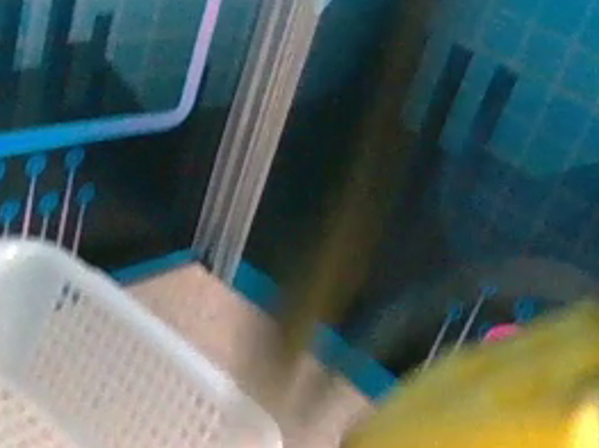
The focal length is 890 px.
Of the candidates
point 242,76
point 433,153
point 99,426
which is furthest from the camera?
point 242,76

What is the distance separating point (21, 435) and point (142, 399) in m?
0.092

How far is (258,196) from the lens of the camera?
88.6cm

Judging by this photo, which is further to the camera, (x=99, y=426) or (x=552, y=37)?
(x=552, y=37)

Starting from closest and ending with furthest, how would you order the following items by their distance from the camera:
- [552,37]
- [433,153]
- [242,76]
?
[552,37] → [433,153] → [242,76]

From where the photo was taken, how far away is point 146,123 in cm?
76.7

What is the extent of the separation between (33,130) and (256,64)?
22.3 centimetres

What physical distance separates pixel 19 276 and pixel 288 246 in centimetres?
31.0

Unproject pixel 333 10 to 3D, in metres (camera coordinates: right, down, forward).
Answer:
(0.031, -0.189, 0.781)

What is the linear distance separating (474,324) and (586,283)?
0.368ft

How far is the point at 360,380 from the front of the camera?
80.6 centimetres

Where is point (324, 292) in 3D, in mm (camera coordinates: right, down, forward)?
(25, 67, 871)

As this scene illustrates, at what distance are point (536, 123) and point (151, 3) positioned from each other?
315 millimetres

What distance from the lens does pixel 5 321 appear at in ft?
2.110

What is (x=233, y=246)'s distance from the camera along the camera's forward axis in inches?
35.60

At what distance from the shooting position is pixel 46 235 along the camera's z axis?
2.462 feet

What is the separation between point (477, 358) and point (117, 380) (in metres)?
0.493

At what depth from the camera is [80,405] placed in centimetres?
62.9

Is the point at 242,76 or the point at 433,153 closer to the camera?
the point at 433,153

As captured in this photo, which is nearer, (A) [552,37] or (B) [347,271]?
(A) [552,37]

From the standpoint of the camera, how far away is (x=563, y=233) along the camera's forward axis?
68.8 cm

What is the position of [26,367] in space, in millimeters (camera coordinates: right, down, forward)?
(-198, 104, 653)

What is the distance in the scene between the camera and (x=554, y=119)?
67.3 centimetres
